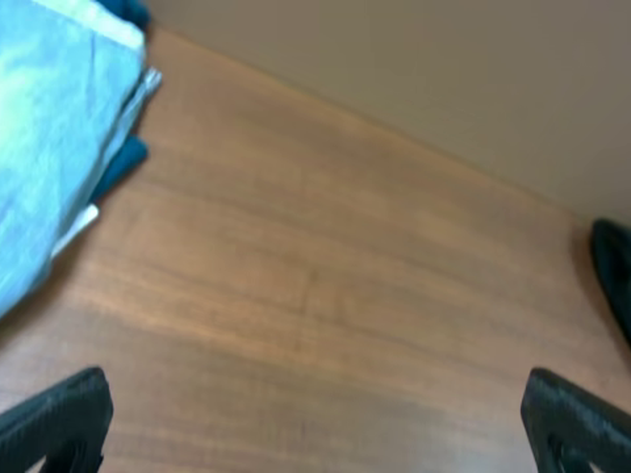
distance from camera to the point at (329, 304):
39.5 centimetres
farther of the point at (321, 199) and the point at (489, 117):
the point at (489, 117)
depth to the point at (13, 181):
30.5 centimetres
